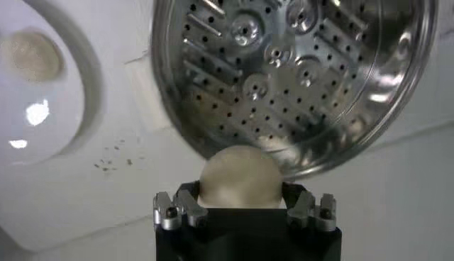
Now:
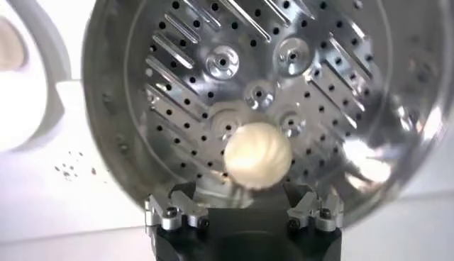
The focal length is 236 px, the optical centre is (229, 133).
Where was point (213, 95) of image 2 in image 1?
[240, 60]
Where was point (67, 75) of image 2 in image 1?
[96, 76]
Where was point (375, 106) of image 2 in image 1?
[373, 46]
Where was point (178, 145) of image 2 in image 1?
[215, 109]
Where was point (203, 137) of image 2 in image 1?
[236, 99]
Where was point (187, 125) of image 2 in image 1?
[221, 91]
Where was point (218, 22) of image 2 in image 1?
out of view
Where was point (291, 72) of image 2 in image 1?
[301, 30]
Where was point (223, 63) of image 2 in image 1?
[245, 31]
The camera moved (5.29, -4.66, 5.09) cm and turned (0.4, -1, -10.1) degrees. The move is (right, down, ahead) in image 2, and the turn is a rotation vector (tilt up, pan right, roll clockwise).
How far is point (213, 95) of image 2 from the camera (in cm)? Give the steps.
Match in image 1: (240, 60)
Lens distortion: small
With the camera's turn undone = (240, 60) rotated by (-0.4, 1, 10.1) degrees = (257, 65)
Disparity in x = 257 - 213 = 44 px
Pixels from centre = 257 - 229 = 28 px
Depth = (focal length * move right - pixels from centre * move ahead) / disparity = (236 * 5.29 - 28 * 5.09) / 44 = (1248.44 - 142.52) / 44 = 1105.92 / 44 = 25.1 cm
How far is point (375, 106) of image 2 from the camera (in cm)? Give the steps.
Match in image 1: (373, 46)
Lens distortion: small
With the camera's turn undone = (373, 46) rotated by (-0.4, 1, 10.1) degrees = (391, 74)
Disparity in y = 74 - 106 = -32 px
Pixels from centre = 74 - 133 = -59 px
Depth = (focal length * move down - pixels from centre * move ahead) / disparity = (236 * (-4.66) - (-59) * 5.09) / (-32) = (-1099.76 - (-300.31)) / (-32) = -799.45 / (-32) = 25.0 cm
